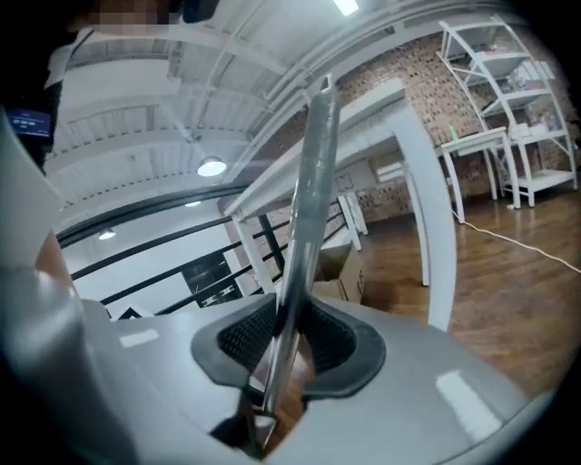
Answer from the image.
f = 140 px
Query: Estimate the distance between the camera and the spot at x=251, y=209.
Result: 55.2 cm
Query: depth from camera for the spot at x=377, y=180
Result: 49.5 cm
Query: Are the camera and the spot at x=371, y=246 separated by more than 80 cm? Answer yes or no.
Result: yes
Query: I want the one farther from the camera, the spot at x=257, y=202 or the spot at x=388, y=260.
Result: the spot at x=388, y=260
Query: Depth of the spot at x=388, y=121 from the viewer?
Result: 16.3 cm
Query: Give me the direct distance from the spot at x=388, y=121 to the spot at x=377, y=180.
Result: 38.6 cm
